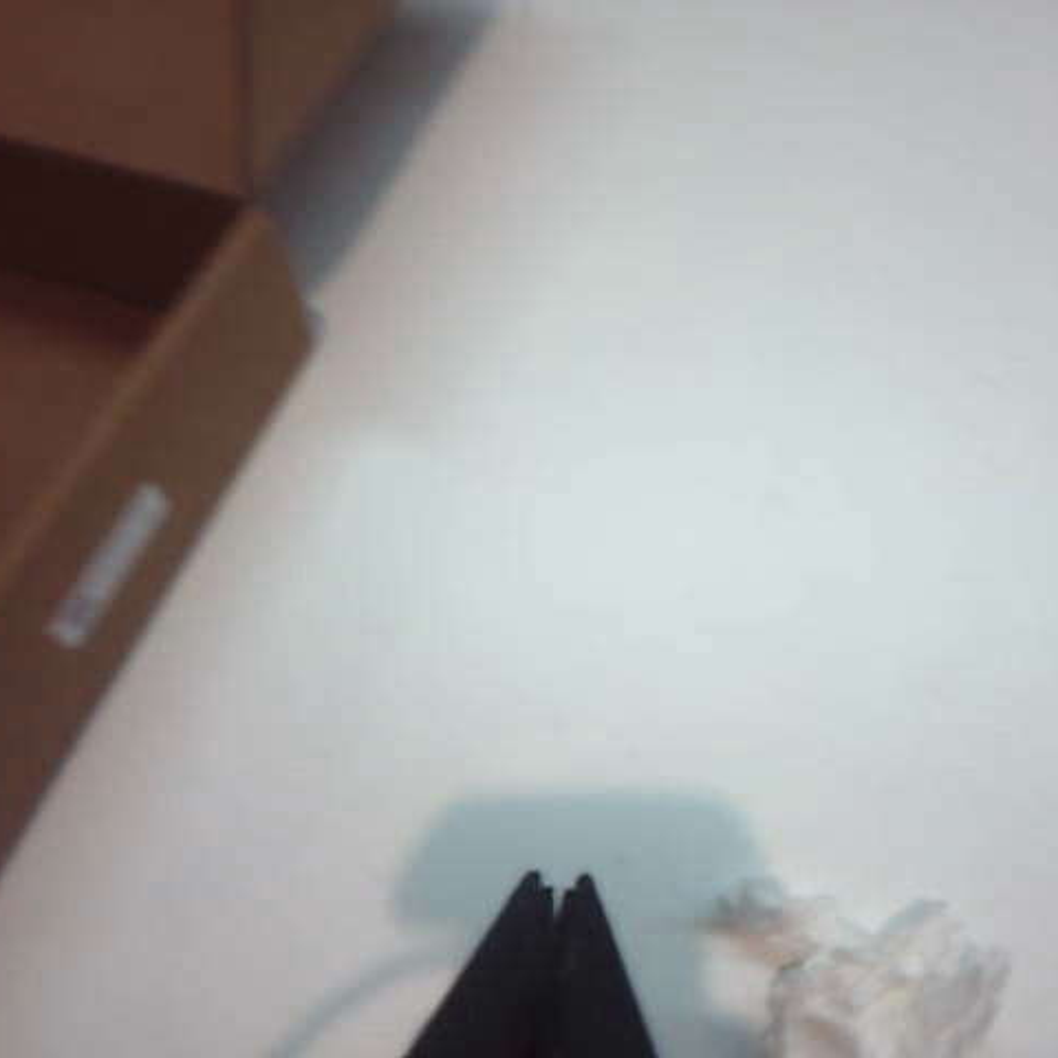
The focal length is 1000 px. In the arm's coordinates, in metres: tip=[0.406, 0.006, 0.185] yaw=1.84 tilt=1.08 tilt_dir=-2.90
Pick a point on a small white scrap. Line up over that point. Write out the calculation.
Small white scrap: at (909, 990)
Going straight down, the gripper lands at: (578, 1033)
Gap right in the picture ≈ 0.079 m
Gap up in the picture ≈ 0.011 m
Picture right, in the arm's axes = (cos(yaw), sin(yaw)) = (cos(1.84), sin(1.84)) = (-0.266, 0.964)
Picture up, in the arm's axes = (-sin(yaw), cos(yaw)) = (-0.964, -0.266)
Move = gap right × picture right + gap up × picture up = 0.079 × (-0.266, 0.964) + 0.011 × (-0.964, -0.266) = (-0.032, 0.073) m
Target = tip + move = (0.406, 0.006) + (-0.032, 0.073) = (0.374, 0.079) m
Distance to move = √((-0.032)² + 0.073²) = 0.080 m
Already lined up (within 0.02 m)? 0.080 ≥ 0.02, so no
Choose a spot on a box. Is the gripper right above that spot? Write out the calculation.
Box: at (124, 336)
Going straight down, the gripper lands at: (578, 1033)
Gap right in the picture ≈ -0.154 m
Gap up in the picture ≈ 0.191 m
Picture right, in the arm's axes = (cos(yaw), sin(yaw)) = (cos(1.84), sin(1.84)) = (-0.266, 0.964)
Picture up, in the arm's axes = (-sin(yaw), cos(yaw)) = (-0.964, -0.266)
Move = gap right × picture right + gap up × picture up = -0.154 × (-0.266, 0.964) + 0.191 × (-0.964, -0.266) = (-0.143, -0.199) m
Target = tip + move = (0.406, 0.006) + (-0.143, -0.199) = (0.263, -0.193) m
Distance to move = √((-0.143)² + (-0.199)²) = 0.245 m
Lined up (within 0.02 m)? 0.245 ≥ 0.02, so no
